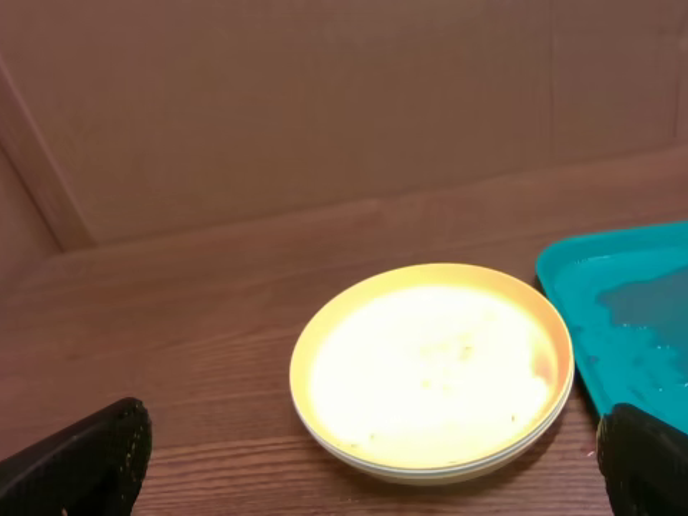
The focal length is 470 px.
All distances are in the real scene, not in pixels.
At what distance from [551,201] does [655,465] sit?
46.6 cm

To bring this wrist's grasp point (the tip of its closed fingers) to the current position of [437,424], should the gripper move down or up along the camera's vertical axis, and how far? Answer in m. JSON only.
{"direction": "down", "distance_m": 0.067}

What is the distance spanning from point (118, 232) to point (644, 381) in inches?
27.10

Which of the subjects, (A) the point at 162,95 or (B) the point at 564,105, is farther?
(A) the point at 162,95

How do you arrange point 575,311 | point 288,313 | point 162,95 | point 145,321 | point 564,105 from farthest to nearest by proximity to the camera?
point 162,95, point 564,105, point 145,321, point 288,313, point 575,311

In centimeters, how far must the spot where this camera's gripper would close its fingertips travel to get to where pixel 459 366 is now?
23.2

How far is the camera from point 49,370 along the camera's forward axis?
451mm

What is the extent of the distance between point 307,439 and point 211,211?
0.444 m

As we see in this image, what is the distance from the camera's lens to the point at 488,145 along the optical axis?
1.903 feet

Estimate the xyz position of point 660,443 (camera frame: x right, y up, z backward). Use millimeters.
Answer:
(53, -31, -73)

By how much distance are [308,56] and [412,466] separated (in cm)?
47.8

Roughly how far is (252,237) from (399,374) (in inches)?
13.32

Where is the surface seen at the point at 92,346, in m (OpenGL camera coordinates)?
(-0.245, -0.086, -0.470)

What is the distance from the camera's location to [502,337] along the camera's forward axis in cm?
31.9

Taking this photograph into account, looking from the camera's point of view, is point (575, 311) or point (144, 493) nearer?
point (144, 493)

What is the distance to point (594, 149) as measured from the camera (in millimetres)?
565

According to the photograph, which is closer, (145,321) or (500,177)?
(145,321)

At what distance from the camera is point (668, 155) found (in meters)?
0.520

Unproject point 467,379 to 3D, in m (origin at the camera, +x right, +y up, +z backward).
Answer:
(0.082, -0.080, -0.301)

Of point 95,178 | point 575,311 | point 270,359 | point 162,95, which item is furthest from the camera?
point 95,178

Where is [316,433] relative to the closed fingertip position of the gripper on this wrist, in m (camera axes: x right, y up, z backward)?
(-0.022, -0.067, -0.175)

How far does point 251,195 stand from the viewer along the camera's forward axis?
25.77 inches

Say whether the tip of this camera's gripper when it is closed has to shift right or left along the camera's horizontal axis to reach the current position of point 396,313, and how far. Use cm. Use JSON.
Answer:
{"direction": "right", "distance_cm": 3.6}

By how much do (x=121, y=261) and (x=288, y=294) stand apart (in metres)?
0.297

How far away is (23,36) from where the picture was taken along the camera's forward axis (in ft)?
1.940

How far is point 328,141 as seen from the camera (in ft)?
1.979

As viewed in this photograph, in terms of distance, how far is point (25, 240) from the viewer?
2.314ft
